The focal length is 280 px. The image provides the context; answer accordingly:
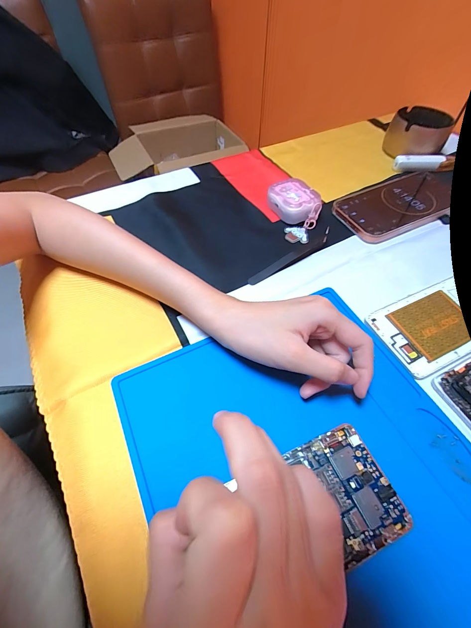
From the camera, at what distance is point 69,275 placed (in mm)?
305

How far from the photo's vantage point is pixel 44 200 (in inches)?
11.47

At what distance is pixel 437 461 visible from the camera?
204mm

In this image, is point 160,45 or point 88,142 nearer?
point 160,45

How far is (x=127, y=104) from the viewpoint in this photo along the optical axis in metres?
1.008

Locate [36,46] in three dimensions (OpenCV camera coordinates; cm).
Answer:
(-60.0, -80.7, 85.1)

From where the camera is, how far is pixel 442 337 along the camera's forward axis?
0.851 feet

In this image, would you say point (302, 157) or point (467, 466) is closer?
point (467, 466)

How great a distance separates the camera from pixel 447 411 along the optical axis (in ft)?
0.741

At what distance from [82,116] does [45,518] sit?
4.075 feet

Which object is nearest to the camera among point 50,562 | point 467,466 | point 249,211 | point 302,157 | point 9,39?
point 467,466

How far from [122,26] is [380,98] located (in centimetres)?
96.2

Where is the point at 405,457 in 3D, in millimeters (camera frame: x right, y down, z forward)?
(123, 104, 205)

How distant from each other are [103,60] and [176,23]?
262mm

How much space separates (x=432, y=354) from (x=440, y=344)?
1.5 cm

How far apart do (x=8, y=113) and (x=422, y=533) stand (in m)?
1.412

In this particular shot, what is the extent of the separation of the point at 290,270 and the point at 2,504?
1.064ft

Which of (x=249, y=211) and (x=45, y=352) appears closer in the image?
(x=45, y=352)

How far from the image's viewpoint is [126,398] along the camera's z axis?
0.764ft

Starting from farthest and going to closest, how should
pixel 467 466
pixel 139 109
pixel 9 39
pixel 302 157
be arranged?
pixel 139 109, pixel 9 39, pixel 302 157, pixel 467 466

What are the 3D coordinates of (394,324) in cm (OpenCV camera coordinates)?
(15.1, 1.0, 26.9)

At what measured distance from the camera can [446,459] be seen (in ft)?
0.671

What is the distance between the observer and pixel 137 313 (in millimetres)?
278
